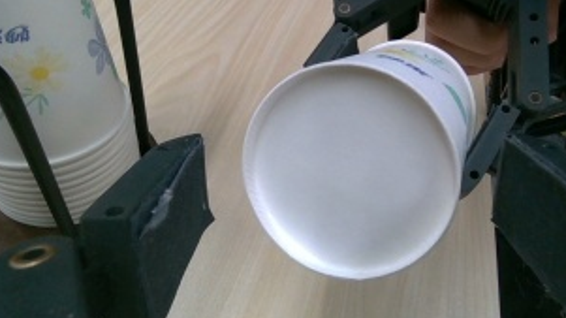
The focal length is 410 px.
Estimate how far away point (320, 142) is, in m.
0.101
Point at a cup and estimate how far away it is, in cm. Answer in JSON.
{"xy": [360, 132], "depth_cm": 9.7}
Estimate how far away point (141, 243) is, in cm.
6.5
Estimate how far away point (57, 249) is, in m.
0.062
